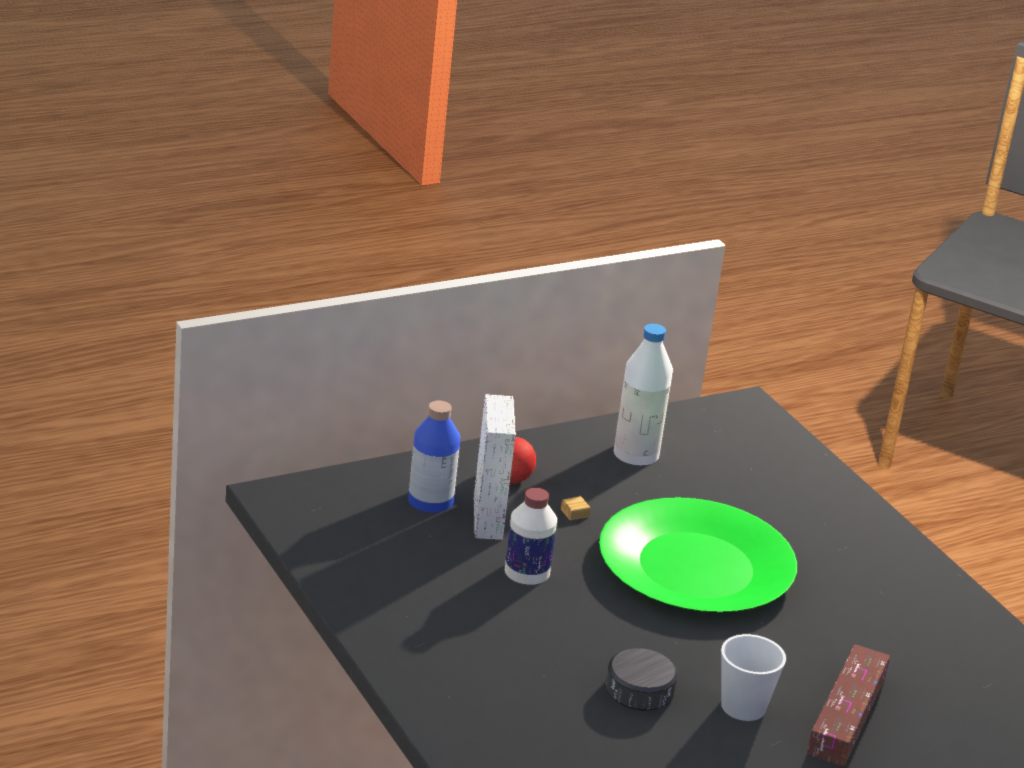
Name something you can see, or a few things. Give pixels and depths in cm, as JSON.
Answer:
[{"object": "bottle", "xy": [644, 400], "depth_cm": 321.9}]

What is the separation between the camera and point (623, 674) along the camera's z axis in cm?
278.7

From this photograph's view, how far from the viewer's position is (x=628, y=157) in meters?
6.181

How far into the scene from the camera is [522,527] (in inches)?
116.23

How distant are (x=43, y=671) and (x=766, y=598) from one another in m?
1.579

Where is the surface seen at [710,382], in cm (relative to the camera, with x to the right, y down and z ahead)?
(44.4, -0.3, 517.1)

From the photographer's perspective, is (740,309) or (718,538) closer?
(718,538)

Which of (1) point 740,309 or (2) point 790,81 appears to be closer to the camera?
(1) point 740,309

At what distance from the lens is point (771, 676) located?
2751mm

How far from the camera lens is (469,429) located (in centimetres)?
348.8

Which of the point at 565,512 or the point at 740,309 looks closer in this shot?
the point at 565,512

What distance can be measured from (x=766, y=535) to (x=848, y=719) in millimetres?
415

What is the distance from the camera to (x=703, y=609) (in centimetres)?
294.2

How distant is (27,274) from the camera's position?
17.325 feet

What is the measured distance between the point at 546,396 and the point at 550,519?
23.17 inches

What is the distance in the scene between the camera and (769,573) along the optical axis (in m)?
3.051

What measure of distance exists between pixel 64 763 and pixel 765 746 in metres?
1.520

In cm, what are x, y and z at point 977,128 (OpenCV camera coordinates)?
(132.9, -72.9, 660.1)
